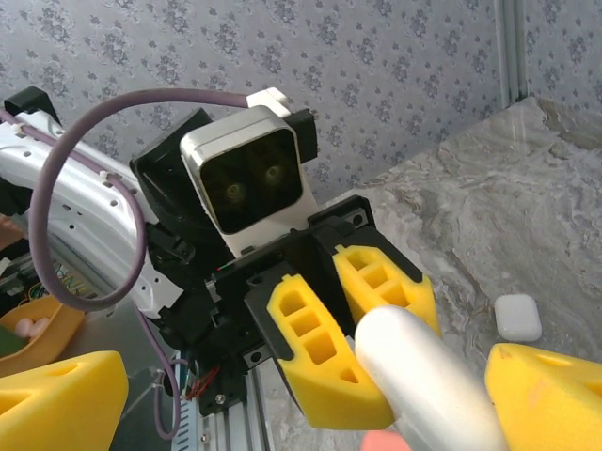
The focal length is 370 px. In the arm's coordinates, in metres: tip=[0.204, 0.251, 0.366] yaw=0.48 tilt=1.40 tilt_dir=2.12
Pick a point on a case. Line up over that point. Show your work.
Case: pixel (423, 381)
Spot straight below the gripper: (352, 433)
Gap right in the picture ≈ 0.027 m
Gap up in the picture ≈ 0.002 m
Picture right, in the arm's axes = (cos(yaw), sin(yaw)) = (cos(0.48), sin(0.48)) = (0.887, 0.462)
Picture up, in the arm's axes = (-sin(yaw), cos(yaw)) = (-0.462, 0.887)
Move = gap right × picture right + gap up × picture up = 0.027 × (0.887, 0.462) + 0.002 × (-0.462, 0.887) = (0.023, 0.014) m
Target = tip + move = (0.204, 0.251) + (0.023, 0.014) = (0.227, 0.265) m
Length of the move = √(0.023² + 0.014²) = 0.027 m
Lined up before the move (within 0.02 m)? 0.027 ≥ 0.02, so no
